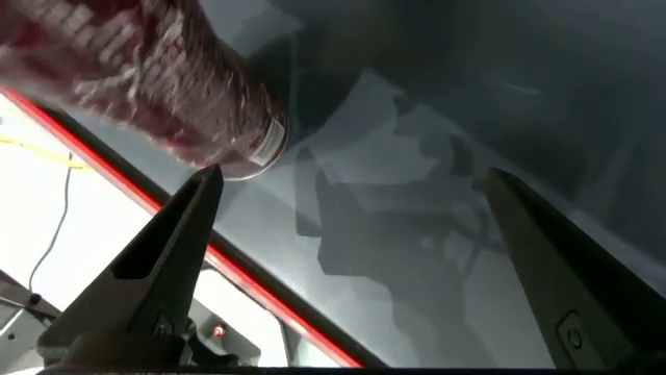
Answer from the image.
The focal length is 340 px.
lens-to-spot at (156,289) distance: 0.076 m
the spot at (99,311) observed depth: 0.067 m
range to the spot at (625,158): 0.212 m
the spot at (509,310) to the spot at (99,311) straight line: 0.213 m
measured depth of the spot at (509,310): 0.205 m
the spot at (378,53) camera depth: 0.232 m
